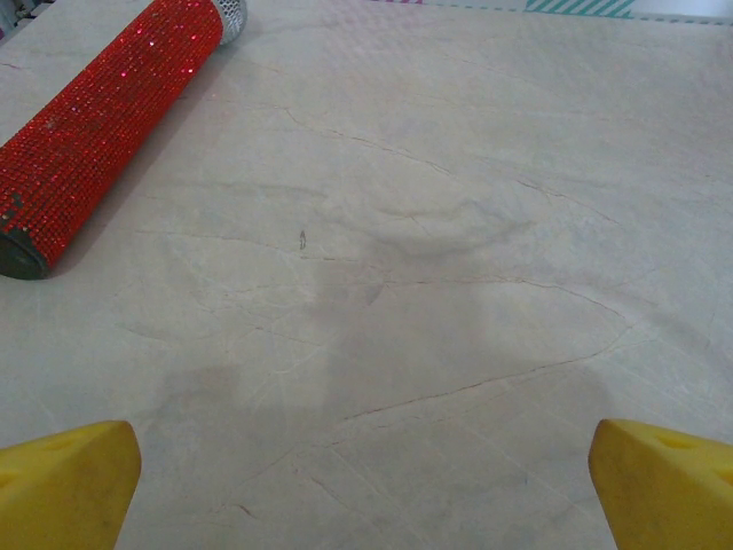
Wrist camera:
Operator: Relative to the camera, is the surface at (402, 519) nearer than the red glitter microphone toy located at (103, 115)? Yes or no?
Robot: Yes.
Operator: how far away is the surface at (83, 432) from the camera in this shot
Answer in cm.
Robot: Maybe 8.4 cm.
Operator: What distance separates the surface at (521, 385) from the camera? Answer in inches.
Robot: About 6.2 in from the camera.
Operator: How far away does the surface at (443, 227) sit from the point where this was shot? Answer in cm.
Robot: The depth is 20.5 cm.
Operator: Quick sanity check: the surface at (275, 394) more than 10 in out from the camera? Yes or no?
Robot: No.
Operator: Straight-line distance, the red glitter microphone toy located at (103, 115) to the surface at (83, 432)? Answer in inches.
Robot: Around 6.4 in.
